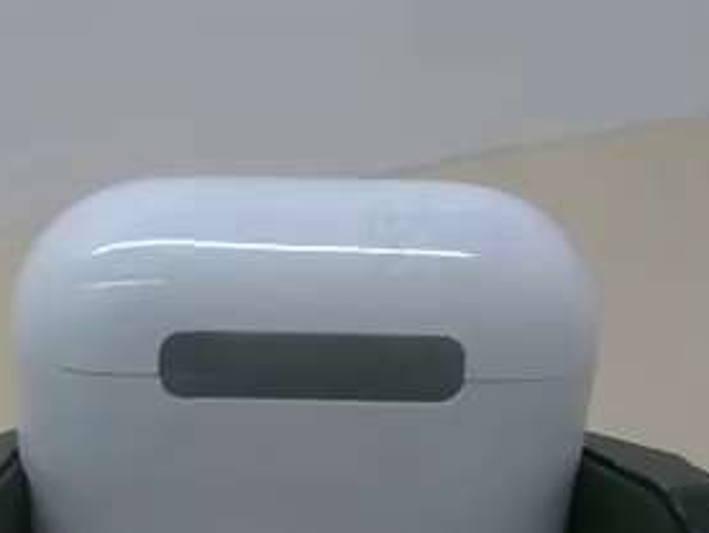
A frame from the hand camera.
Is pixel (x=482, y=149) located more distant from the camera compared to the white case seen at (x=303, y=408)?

Yes.

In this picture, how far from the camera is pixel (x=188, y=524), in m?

0.08

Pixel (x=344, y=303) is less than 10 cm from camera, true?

Yes.

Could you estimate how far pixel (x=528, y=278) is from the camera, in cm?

8

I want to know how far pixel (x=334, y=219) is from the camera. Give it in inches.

3

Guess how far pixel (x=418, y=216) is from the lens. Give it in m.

0.09

